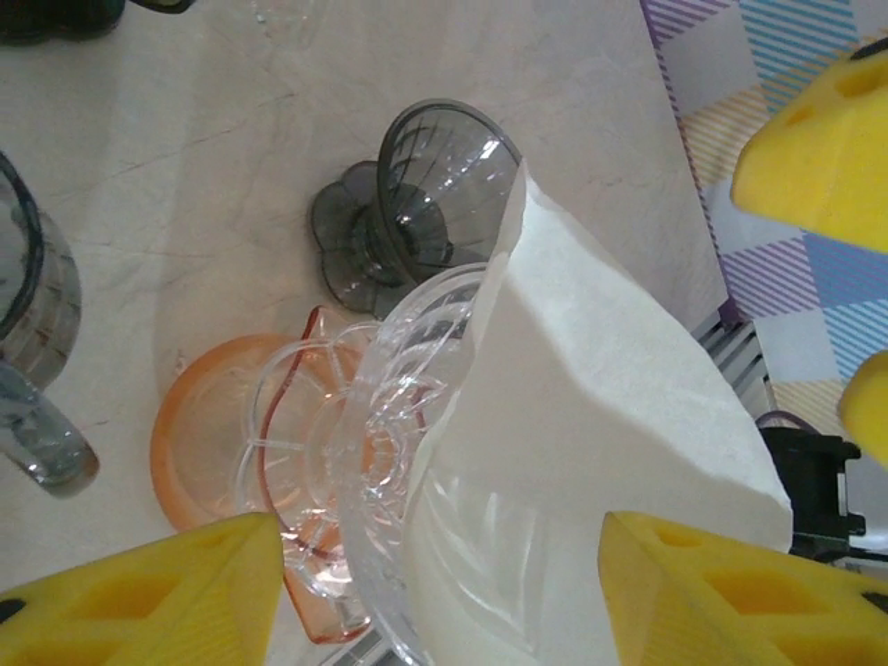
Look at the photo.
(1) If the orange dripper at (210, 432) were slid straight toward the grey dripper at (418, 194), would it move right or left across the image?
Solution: Right
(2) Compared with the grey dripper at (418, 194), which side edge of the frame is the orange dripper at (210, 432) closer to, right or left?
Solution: Left
